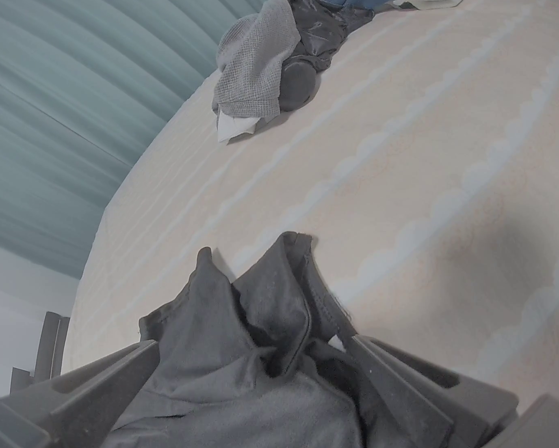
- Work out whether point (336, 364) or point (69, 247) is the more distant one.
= point (69, 247)
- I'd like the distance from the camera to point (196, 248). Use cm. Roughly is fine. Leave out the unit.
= 23
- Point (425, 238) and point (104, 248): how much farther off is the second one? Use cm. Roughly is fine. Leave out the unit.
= 50
